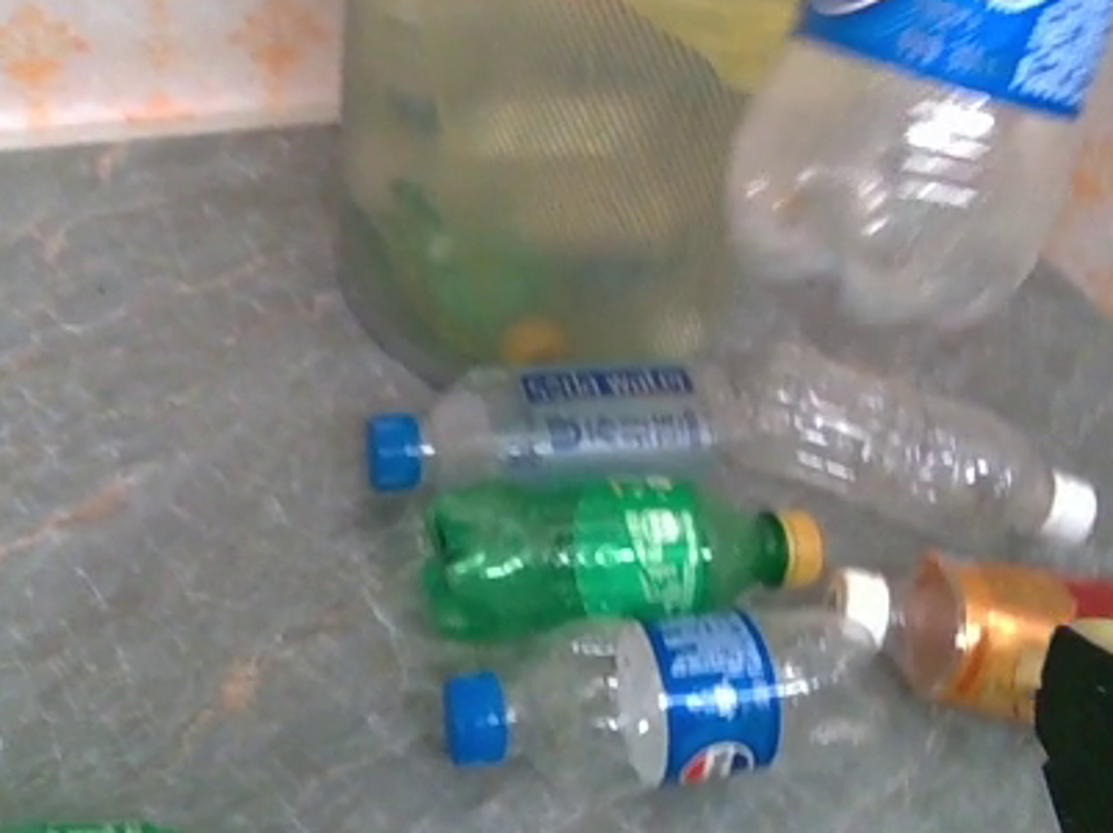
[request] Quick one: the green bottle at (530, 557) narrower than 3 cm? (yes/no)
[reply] No
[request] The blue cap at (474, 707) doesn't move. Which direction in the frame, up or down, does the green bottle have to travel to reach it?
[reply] Down
